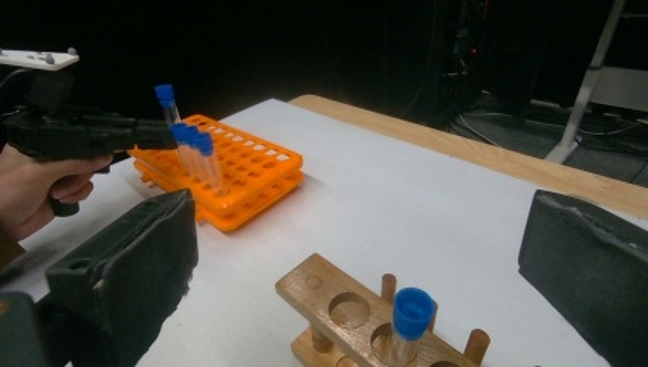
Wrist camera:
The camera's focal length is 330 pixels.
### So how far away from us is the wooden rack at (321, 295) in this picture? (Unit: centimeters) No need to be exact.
I'd estimate 19 cm.

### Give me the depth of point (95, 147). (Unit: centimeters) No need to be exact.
Approximately 31 cm.

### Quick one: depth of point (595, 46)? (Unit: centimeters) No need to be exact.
It's 171 cm away.

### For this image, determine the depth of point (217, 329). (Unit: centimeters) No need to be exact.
It's about 27 cm away.

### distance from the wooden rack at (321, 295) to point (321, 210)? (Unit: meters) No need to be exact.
Just about 0.20 m.

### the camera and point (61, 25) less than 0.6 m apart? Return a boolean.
false

